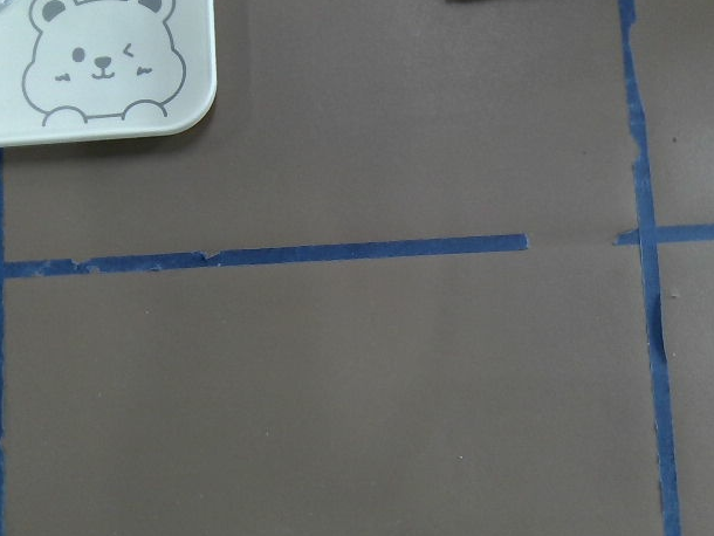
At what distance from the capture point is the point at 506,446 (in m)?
0.32

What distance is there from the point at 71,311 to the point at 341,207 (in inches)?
6.93

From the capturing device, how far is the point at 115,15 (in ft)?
1.11

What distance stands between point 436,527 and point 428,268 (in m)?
0.15

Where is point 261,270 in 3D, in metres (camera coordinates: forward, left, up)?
(0.328, 0.058, -0.002)

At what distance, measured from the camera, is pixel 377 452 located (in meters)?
0.32

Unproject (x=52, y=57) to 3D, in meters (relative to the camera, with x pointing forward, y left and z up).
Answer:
(0.339, 0.193, 0.133)

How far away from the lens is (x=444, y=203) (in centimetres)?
33.0

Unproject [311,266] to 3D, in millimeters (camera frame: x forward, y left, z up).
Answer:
(328, 27, 1)

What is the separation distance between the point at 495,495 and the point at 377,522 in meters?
0.07

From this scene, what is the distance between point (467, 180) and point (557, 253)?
6.9cm

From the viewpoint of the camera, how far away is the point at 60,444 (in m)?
0.32

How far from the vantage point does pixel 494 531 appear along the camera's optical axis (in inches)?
12.41

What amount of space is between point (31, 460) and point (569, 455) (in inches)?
12.57

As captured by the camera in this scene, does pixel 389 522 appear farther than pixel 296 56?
No

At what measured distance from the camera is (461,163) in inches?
13.04

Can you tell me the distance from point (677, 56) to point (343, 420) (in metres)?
0.30

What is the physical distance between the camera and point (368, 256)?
32.8cm

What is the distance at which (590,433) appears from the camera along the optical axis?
0.32m
